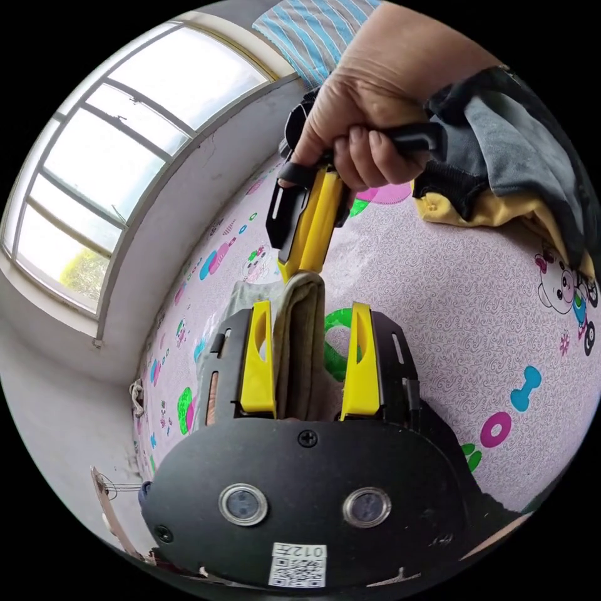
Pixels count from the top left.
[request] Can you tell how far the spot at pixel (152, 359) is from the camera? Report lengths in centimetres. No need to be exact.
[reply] about 74cm
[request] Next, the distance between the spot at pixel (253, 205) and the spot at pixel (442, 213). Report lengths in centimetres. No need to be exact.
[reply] about 61cm
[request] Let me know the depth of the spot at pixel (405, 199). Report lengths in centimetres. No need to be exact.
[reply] about 21cm
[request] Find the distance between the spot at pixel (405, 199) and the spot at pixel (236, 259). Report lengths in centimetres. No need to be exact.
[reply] about 42cm
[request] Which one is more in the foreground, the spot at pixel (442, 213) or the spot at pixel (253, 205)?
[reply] the spot at pixel (442, 213)
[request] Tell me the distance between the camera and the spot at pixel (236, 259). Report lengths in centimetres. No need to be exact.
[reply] about 45cm
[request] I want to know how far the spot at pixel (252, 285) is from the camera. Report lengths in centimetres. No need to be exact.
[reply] about 32cm
